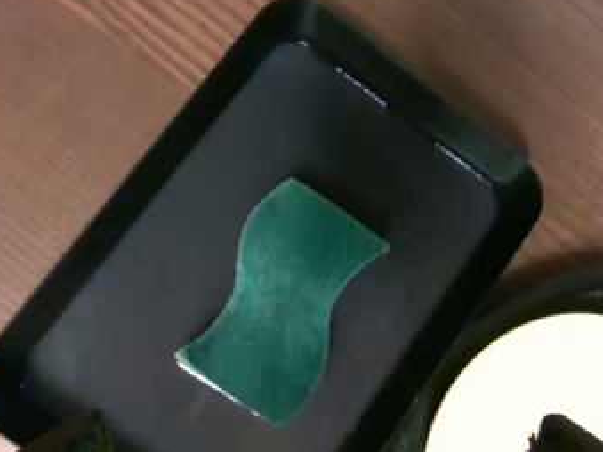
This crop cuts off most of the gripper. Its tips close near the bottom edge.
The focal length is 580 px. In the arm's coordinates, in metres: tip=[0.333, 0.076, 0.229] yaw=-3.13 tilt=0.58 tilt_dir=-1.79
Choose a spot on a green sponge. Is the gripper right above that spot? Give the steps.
Green sponge: pixel (257, 356)
Where the gripper would land: (260, 345)
Offset right in the image ≈ -0.001 m
Offset up in the image ≈ -0.006 m
Image right, in the arm's axes = (cos(yaw), sin(yaw)) = (cos(-3.13), sin(-3.13)) = (-1.000, -0.012)
Image up, in the arm's axes = (-sin(yaw), cos(yaw)) = (0.012, -1.000)
Move = offset right * image right + offset up * image up = -0.001 * (-1.000, -0.012) + (-0.006) * (0.012, -1.000) = (0.001, 0.006) m
New position = tip + move = (0.333, 0.076) + (0.001, 0.006) = (0.334, 0.082) m
Length of the move = sqrt(0.001^2 + 0.006^2) = 0.006 m
Lined up (within 0.02 m)? 0.006 < 0.02, so yes
